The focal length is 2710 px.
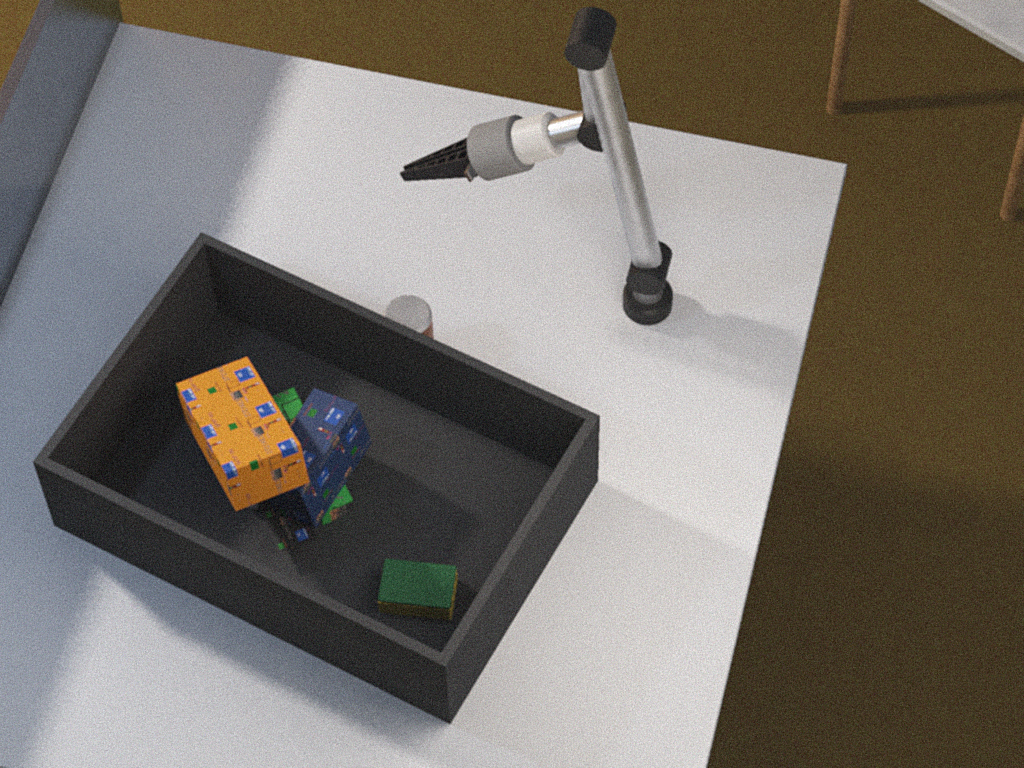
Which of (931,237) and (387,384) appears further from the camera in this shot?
(931,237)

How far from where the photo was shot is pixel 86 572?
3.54 m

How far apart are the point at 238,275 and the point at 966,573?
58.03 inches

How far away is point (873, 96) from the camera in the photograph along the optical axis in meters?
4.98

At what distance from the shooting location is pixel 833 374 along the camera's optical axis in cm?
467.3

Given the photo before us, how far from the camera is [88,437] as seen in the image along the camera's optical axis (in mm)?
3519

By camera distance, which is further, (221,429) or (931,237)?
(931,237)

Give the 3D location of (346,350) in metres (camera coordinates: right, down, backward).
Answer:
(-0.222, -0.045, -3.635)

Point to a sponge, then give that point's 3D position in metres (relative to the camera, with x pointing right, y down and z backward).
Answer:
[417, 589], at (-0.121, 0.263, -3.470)

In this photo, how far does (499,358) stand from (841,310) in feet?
3.95

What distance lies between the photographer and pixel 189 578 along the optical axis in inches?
136.71

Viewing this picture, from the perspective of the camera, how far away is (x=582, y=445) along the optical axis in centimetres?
343.1

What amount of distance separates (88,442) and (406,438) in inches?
16.64

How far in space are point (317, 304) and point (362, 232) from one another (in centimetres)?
26.4

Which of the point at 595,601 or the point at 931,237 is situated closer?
the point at 595,601

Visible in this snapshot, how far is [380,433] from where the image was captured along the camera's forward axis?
363.4 centimetres

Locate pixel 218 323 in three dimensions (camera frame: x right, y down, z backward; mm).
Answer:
(-404, -83, -3729)

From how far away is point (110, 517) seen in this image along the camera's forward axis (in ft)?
11.29
